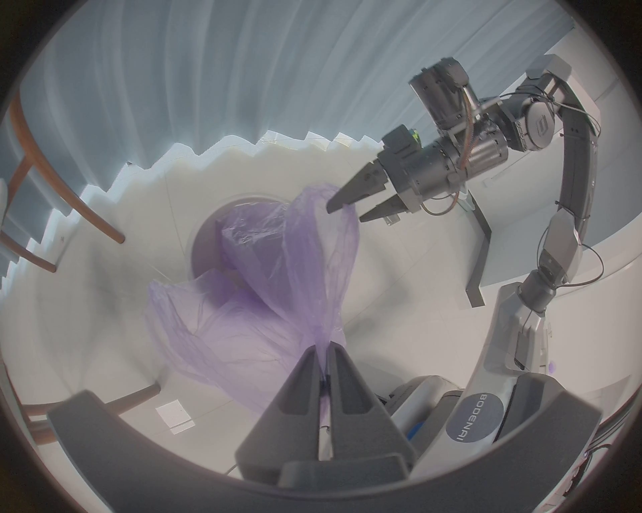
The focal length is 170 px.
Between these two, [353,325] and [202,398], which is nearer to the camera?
[202,398]

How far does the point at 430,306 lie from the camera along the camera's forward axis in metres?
0.71

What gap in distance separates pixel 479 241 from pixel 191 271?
200.3 centimetres

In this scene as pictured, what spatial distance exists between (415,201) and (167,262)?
1.857ft

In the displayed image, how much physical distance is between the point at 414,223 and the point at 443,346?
645 mm

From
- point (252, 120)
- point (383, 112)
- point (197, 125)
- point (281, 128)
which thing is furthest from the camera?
point (383, 112)

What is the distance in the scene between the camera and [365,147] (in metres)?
0.94

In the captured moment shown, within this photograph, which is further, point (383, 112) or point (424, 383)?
point (383, 112)

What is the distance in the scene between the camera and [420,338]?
0.62 meters

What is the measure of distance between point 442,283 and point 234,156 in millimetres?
1126

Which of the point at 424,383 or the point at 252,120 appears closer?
the point at 424,383

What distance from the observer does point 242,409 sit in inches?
12.93

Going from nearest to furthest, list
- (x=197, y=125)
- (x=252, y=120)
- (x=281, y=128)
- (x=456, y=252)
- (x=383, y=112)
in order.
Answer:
(x=197, y=125)
(x=252, y=120)
(x=281, y=128)
(x=383, y=112)
(x=456, y=252)

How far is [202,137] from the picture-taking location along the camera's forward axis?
1.389 feet

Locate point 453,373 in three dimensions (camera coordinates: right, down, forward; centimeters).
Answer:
(67.8, 59.8, 64.5)

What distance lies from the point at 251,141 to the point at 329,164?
35.8 centimetres

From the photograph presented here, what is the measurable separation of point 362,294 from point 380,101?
3.027 ft

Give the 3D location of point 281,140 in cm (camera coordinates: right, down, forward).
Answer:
(-18.4, -53.5, 68.9)

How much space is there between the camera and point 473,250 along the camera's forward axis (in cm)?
114.7

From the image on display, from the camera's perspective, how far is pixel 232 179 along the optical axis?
1.751ft

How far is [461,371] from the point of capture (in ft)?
2.21

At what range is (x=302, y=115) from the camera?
0.58 metres

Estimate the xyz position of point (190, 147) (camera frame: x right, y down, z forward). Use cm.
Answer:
(-45.4, -38.2, 44.8)
